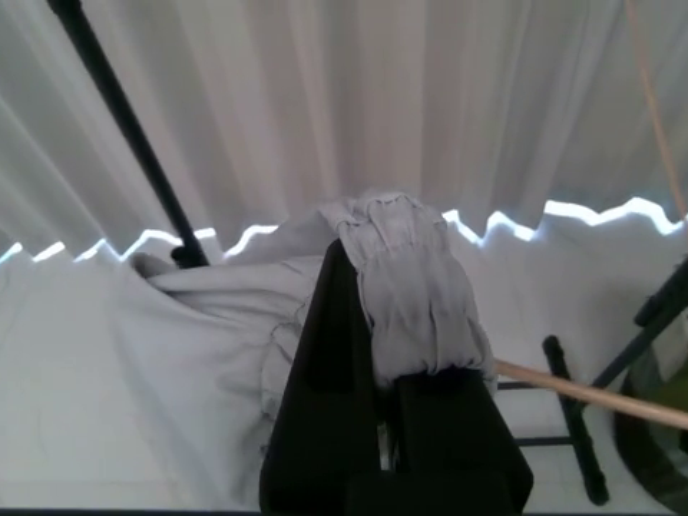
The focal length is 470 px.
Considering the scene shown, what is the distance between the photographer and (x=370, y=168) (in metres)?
1.376

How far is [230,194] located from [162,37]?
511 millimetres

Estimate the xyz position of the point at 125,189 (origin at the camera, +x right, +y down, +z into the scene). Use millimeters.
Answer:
(-682, -213, 1432)

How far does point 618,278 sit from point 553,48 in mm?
709

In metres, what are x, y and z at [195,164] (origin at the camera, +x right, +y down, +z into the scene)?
(-0.421, -0.268, 1.315)

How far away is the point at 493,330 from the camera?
132.8 centimetres

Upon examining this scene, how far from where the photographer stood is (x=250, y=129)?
1256 mm

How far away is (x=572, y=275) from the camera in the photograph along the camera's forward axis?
1406 millimetres

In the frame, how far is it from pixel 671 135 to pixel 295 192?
40.96 inches

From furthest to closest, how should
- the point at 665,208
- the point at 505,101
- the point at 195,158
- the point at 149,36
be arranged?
the point at 665,208 > the point at 195,158 > the point at 505,101 > the point at 149,36

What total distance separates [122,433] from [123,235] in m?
0.658

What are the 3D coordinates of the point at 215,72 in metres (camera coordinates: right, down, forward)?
(-0.308, -0.449, 1.114)

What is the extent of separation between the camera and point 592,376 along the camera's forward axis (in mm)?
1221

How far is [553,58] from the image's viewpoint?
1.084 metres

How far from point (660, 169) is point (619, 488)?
0.866m

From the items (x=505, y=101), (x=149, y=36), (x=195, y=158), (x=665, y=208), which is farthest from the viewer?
(x=665, y=208)

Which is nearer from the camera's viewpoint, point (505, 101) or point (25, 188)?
point (505, 101)

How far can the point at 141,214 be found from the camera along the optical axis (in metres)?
1.530

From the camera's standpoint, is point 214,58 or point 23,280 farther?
point 23,280

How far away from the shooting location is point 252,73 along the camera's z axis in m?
1.117

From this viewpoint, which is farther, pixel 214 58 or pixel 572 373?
pixel 572 373

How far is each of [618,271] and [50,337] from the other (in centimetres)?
173.7

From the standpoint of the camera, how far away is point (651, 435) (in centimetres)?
97.2
